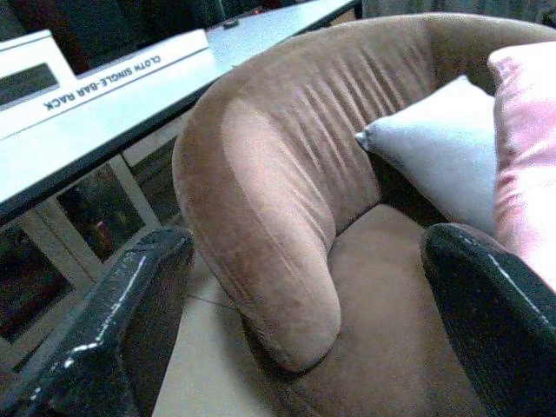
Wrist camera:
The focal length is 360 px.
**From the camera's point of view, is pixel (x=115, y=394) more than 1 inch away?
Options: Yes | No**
Yes

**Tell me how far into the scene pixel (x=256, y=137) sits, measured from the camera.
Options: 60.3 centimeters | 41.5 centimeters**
60.3 centimeters

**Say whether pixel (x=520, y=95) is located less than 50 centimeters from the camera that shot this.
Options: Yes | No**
Yes

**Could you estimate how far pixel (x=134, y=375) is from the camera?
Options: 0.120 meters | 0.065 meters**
0.065 meters

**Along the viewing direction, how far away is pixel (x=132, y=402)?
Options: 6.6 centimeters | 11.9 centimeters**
6.6 centimeters

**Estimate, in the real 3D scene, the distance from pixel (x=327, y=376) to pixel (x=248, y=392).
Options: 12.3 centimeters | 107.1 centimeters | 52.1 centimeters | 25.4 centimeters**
52.1 centimeters

